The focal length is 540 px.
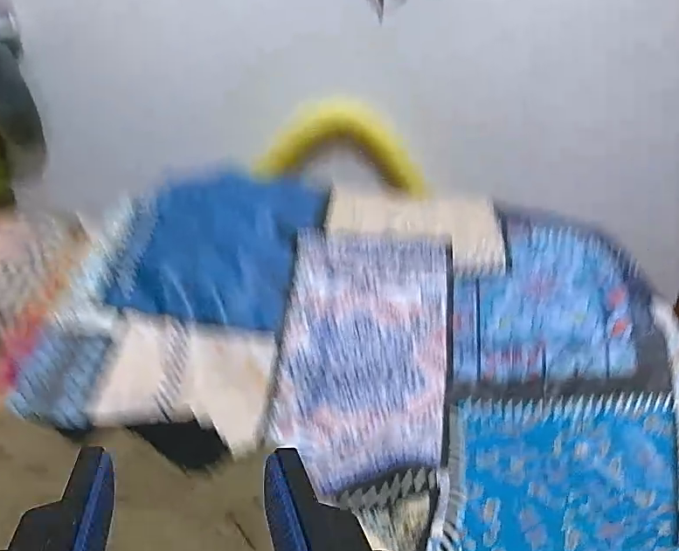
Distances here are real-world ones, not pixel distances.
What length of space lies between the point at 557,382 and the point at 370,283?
0.224 meters

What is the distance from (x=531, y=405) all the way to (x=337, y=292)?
233mm

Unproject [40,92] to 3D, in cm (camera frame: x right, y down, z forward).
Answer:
(-82.9, -56.6, 134.0)

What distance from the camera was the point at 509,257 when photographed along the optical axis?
23.11 inches

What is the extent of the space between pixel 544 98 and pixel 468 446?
106.6cm

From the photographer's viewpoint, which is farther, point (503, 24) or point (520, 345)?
point (503, 24)

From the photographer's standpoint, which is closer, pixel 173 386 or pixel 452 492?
pixel 452 492

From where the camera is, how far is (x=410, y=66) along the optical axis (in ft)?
4.056

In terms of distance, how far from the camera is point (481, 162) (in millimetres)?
1332

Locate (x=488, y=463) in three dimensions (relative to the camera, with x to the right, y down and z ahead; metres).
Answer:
(0.124, 0.141, 0.398)

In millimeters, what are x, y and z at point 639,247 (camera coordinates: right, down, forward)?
(869, -100, 1372)

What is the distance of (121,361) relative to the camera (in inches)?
19.20

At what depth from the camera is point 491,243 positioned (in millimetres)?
605

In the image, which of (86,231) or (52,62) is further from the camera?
(52,62)

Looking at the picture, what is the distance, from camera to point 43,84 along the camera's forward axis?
4.349 feet

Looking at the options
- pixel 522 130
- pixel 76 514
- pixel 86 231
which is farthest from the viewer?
pixel 522 130

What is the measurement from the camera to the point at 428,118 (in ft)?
4.246

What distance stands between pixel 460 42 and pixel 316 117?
414mm

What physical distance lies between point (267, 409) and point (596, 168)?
3.836ft

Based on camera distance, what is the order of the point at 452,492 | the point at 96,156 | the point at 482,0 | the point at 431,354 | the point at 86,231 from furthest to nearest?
the point at 96,156
the point at 482,0
the point at 86,231
the point at 431,354
the point at 452,492

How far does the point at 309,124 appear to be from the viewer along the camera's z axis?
1.330 m

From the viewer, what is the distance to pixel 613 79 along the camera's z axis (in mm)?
1171

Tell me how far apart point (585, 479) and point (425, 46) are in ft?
3.521
